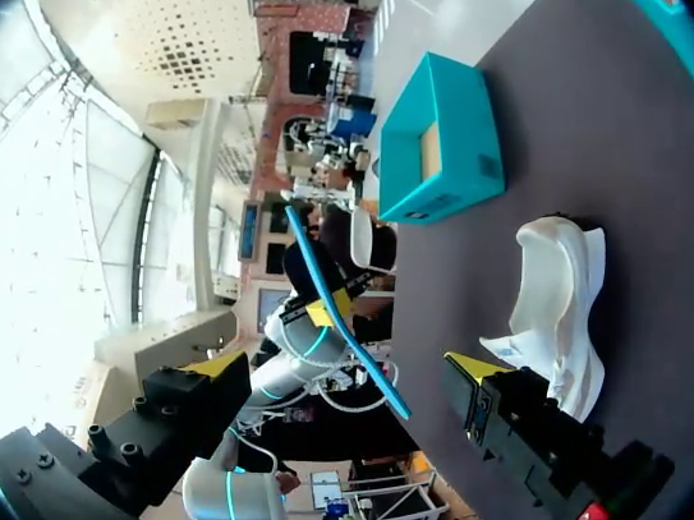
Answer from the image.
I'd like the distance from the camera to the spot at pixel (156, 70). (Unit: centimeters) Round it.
Roughly 446 centimeters from the viewpoint.
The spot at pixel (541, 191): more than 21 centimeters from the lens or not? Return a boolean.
true
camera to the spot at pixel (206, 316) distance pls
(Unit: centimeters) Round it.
Maybe 664 centimeters.
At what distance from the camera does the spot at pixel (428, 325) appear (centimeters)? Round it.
69 centimeters from the camera.
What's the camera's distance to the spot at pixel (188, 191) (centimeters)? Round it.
Roughly 617 centimeters.
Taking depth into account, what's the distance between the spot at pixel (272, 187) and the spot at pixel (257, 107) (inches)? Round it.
84 inches or so.
